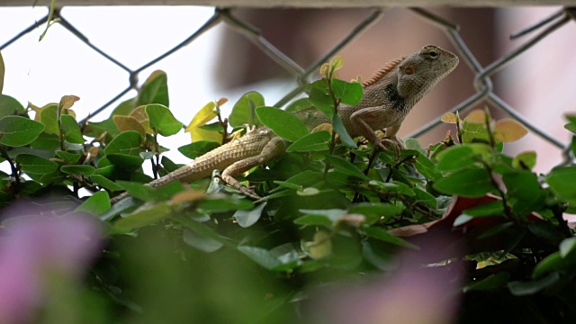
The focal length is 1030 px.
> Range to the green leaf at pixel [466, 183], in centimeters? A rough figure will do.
43 cm.
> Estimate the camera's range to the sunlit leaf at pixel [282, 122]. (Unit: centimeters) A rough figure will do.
49 cm.
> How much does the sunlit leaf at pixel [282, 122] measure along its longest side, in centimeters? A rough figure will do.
3 cm.
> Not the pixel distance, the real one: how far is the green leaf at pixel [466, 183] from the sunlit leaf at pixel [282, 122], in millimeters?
103 mm.
